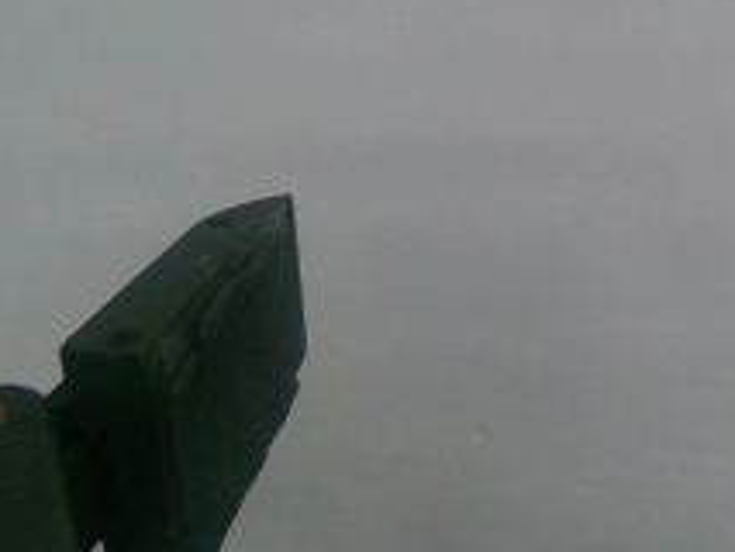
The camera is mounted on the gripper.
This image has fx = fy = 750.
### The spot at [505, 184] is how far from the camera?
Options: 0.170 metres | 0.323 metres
0.170 metres

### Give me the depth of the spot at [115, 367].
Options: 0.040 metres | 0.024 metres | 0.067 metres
0.067 metres

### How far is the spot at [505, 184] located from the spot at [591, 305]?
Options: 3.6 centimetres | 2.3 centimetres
3.6 centimetres

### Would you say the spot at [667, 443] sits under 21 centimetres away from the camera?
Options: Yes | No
Yes

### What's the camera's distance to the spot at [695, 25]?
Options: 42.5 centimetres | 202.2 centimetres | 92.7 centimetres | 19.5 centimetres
19.5 centimetres

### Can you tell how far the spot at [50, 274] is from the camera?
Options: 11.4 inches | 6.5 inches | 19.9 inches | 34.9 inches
6.5 inches

